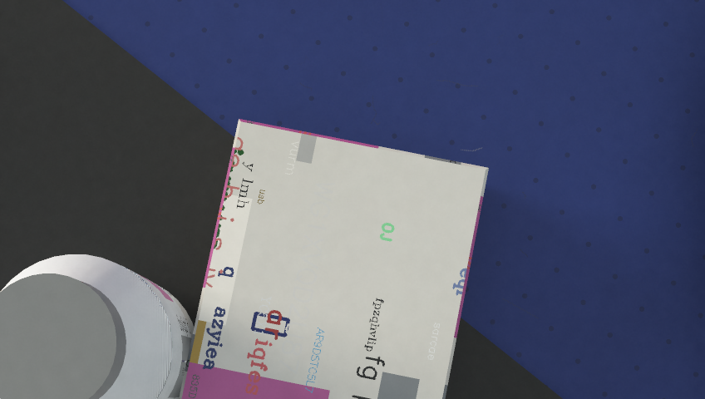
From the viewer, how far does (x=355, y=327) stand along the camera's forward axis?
36.9cm

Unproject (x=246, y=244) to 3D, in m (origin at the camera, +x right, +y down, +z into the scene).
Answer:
(-0.028, 0.012, 0.372)

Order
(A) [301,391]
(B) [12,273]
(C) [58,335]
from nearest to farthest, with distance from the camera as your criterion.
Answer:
(C) [58,335] → (A) [301,391] → (B) [12,273]

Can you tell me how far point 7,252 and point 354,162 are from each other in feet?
0.344

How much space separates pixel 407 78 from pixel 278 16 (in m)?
0.042

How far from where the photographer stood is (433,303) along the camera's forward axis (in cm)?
37.0

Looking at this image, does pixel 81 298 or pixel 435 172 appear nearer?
pixel 81 298

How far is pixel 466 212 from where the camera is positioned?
14.68 inches

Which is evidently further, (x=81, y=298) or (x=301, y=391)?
(x=301, y=391)

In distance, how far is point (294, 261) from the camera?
371 mm

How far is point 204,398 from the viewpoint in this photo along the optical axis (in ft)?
1.202

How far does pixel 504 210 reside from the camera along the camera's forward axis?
0.402m

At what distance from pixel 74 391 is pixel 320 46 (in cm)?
14.7

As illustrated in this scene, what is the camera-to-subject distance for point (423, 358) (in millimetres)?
368

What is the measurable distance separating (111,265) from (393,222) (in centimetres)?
8.0

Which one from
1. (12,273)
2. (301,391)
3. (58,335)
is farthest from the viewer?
(12,273)

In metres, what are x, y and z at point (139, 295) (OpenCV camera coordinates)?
(-0.050, 0.022, 0.327)

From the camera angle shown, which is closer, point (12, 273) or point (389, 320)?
point (389, 320)

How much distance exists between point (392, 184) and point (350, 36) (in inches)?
2.25

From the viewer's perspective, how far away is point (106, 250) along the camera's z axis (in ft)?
1.312

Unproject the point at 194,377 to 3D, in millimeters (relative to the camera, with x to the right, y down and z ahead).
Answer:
(-41, 47, 367)

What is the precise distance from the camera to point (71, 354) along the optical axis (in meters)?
0.300

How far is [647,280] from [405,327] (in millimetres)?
77
